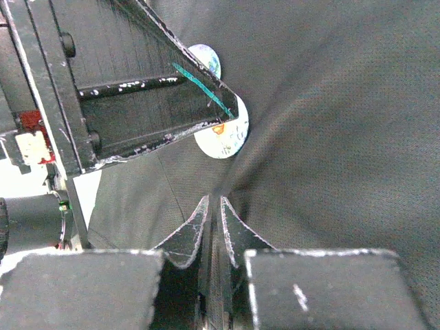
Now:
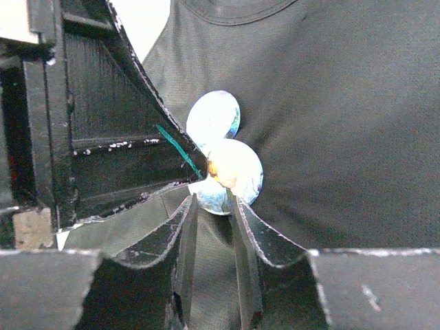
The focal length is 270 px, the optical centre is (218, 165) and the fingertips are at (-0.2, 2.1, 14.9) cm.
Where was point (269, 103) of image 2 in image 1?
[244, 55]
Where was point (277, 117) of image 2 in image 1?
[253, 65]
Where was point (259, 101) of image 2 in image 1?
[235, 53]
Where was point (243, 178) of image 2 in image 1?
[229, 125]
